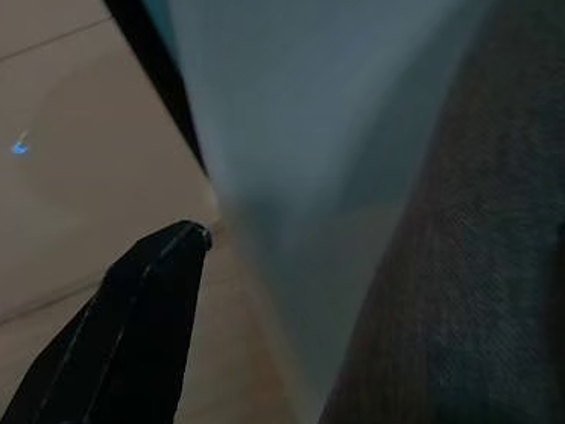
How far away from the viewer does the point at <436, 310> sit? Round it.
I'd estimate 12 centimeters.
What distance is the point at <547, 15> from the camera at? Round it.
About 11 centimeters.
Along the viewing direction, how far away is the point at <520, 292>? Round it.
Looks like 11 centimeters.
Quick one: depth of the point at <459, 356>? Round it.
I'd estimate 12 centimeters.
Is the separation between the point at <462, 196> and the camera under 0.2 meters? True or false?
True.
